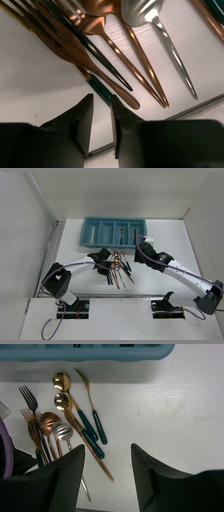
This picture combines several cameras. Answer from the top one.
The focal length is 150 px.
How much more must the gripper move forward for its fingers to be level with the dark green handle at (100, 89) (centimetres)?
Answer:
Roughly 1.7 centimetres
